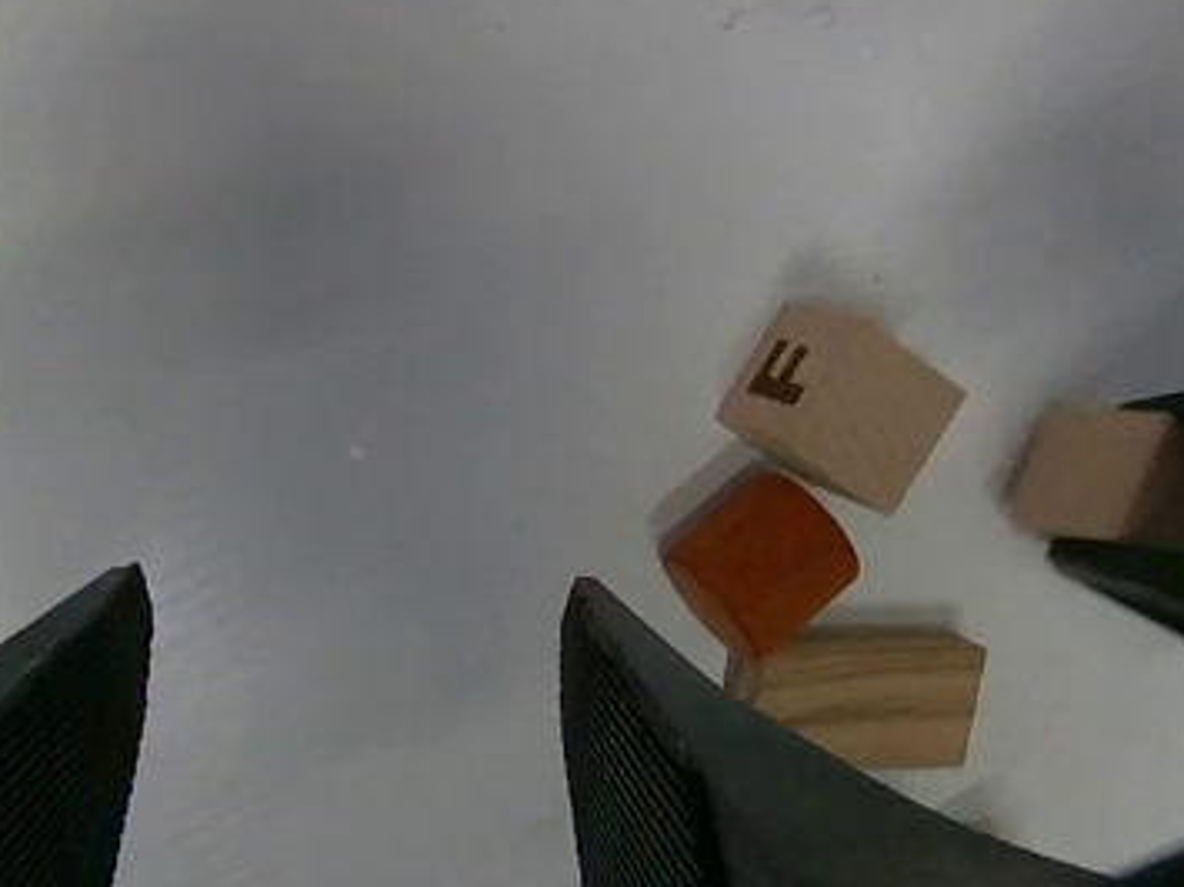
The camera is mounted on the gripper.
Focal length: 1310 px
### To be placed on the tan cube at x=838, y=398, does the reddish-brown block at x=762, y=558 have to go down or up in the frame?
Up

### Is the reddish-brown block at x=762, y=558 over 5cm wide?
No

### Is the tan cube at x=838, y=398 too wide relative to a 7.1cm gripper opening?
No

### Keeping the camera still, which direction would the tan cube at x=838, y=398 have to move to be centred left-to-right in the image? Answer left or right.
Left

